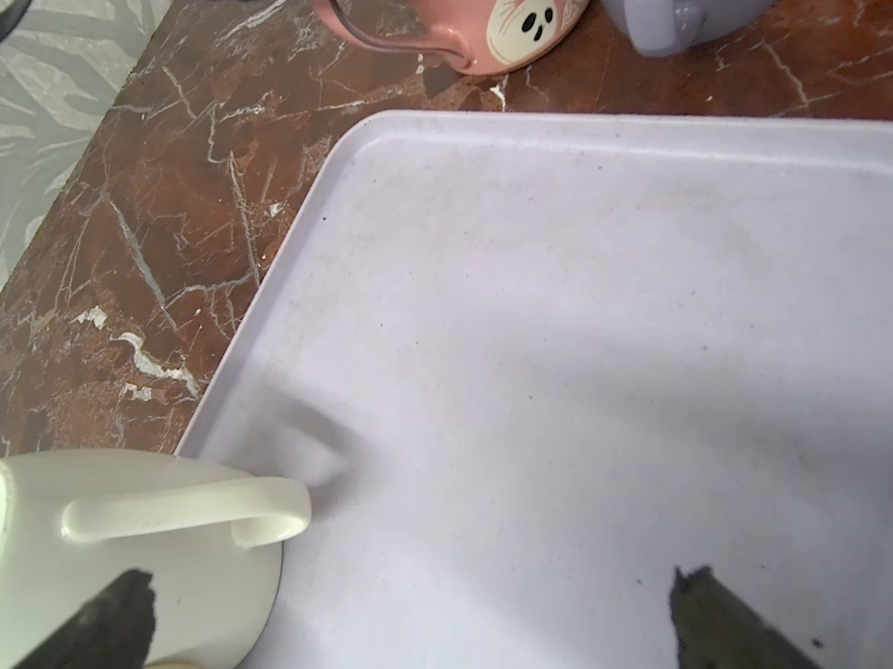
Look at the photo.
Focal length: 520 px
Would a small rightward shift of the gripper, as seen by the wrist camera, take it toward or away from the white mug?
away from
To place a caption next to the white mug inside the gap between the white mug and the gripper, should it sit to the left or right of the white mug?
right
